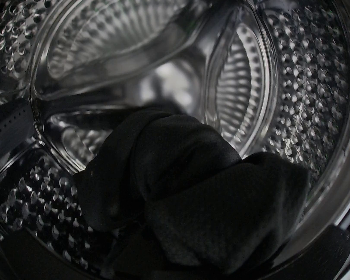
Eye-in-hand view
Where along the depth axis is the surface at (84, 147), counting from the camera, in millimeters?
around 168 millimeters

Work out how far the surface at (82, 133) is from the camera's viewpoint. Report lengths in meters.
around 0.159 meters

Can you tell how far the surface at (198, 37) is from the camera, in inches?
around 4.5 inches

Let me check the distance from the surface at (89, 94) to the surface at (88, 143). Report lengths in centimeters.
around 8.5 centimeters

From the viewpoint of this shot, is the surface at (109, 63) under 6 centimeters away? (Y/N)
N

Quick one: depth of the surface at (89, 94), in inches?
around 5.1 inches

